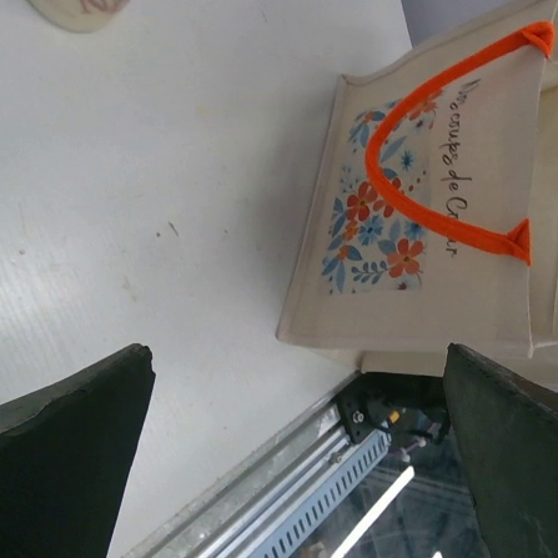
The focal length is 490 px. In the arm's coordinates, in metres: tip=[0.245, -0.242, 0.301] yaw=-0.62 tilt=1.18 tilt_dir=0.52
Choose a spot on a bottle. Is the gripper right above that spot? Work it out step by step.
Bottle: pixel (75, 8)
Where the gripper would land: (24, 347)
Gap right in the picture ≈ 0.007 m
Gap up in the picture ≈ 0.246 m
Picture right, in the arm's axes = (cos(yaw), sin(yaw)) = (cos(-0.62), sin(-0.62)) = (0.814, -0.581)
Picture up, in the arm's axes = (-sin(yaw), cos(yaw)) = (0.581, 0.814)
Move = gap right × picture right + gap up × picture up = 0.007 × (0.814, -0.581) + 0.246 × (0.581, 0.814) = (0.149, 0.196) m
Goal = tip + move = (0.245, -0.242) + (0.149, 0.196) = (0.394, -0.046) m
Distance to move = √(0.149² + 0.196²) = 0.246 m
Lined up (within 0.02 m)? 0.246 ≥ 0.02, so no
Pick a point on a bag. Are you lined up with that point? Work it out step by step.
Bag: pixel (450, 232)
Where the gripper would land: (24, 347)
Gap right in the picture ≈ 0.253 m
Gap up in the picture ≈ 0.093 m
Picture right, in the arm's axes = (cos(yaw), sin(yaw)) = (cos(-0.62), sin(-0.62)) = (0.814, -0.581)
Picture up, in the arm's axes = (-sin(yaw), cos(yaw)) = (0.581, 0.814)
Move = gap right × picture right + gap up × picture up = 0.253 × (0.814, -0.581) + 0.093 × (0.581, 0.814) = (0.260, -0.071) m
Goal = tip + move = (0.245, -0.242) + (0.260, -0.071) = (0.505, -0.313) m
Distance to move = √(0.260² + (-0.071)²) = 0.270 m
Lined up (within 0.02 m)? 0.270 ≥ 0.02, so no
